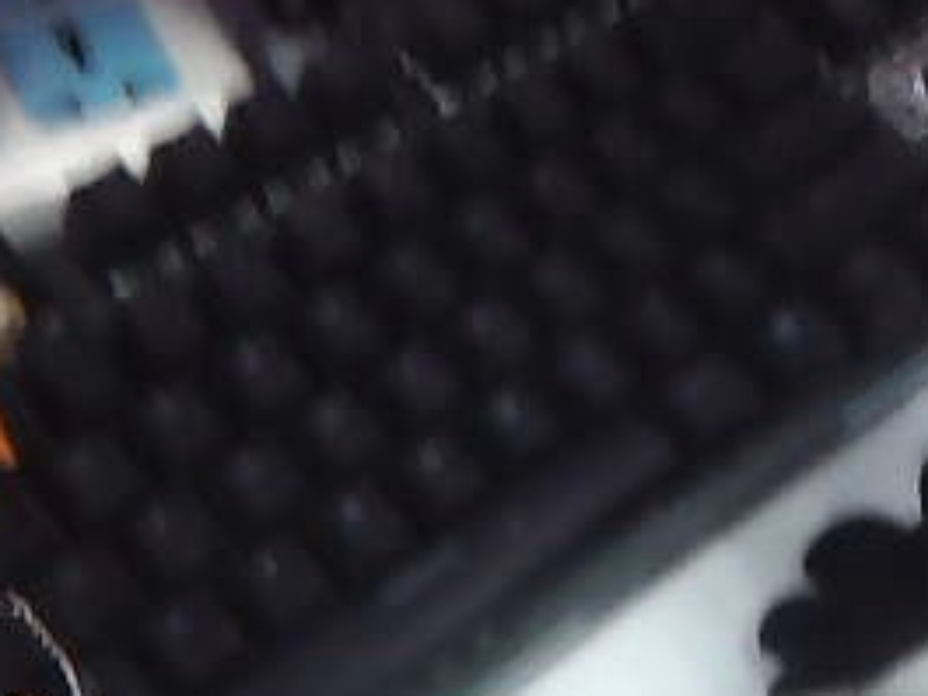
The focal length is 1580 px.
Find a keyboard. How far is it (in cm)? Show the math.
Pixel: (386, 375)
Edges: (294, 87), (588, 616)
Size in pixels = √((588 − 294)² + (616 − 87)²) = 605 px
Physical size ≈ 13.0 cm
Depth = focal length × physical size ÷ size in pixels = 1580 × 13.0 ÷ 605 = 34.0 cm
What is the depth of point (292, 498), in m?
0.300
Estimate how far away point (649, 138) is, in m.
0.348
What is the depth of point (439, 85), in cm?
34.6
